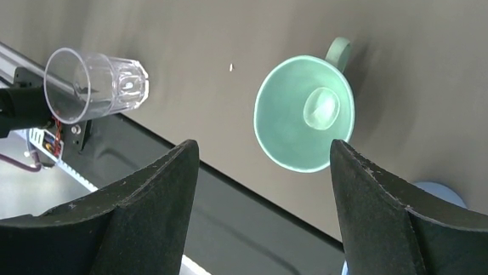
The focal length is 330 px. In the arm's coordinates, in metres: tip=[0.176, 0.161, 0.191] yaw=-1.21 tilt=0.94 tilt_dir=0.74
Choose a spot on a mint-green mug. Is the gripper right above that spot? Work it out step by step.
Mint-green mug: pixel (304, 108)
Going straight down, the gripper lands at: (345, 121)
Error right in the image ≈ -0.047 m
Error up in the image ≈ 0.009 m
Image right, in the arm's axes = (cos(yaw), sin(yaw)) = (cos(-1.21), sin(-1.21)) = (0.353, -0.936)
Image up, in the arm's axes = (-sin(yaw), cos(yaw)) = (0.936, 0.353)
Move = error right × image right + error up × image up = -0.047 × (0.353, -0.936) + 0.009 × (0.936, 0.353) = (-0.008, 0.047) m
New position = tip + move = (0.176, 0.161) + (-0.008, 0.047) = (0.168, 0.208) m
Distance to move = √((-0.008)² + 0.047²) = 0.048 m
Lined up (within 0.02 m)? 0.048 ≥ 0.02, so no
